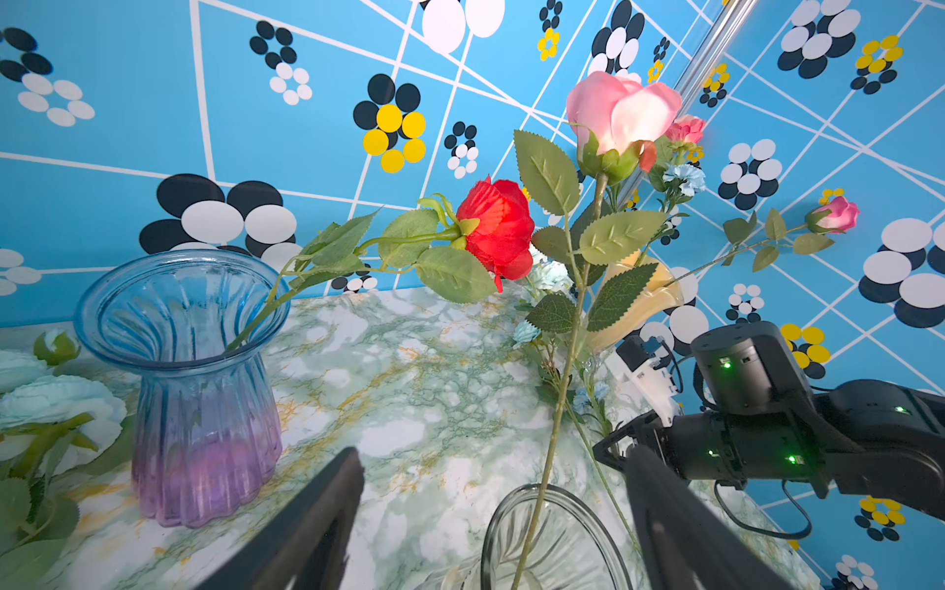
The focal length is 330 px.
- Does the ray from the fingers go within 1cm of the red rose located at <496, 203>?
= No.
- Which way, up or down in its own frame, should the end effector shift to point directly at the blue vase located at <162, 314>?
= down
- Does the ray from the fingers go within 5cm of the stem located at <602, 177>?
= No.
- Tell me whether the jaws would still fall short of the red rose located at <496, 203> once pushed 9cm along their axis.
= Yes.
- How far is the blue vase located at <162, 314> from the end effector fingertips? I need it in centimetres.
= 26
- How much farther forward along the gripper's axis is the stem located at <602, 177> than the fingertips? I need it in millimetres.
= 153
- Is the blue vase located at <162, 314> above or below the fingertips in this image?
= Above.
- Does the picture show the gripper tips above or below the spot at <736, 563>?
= Above.
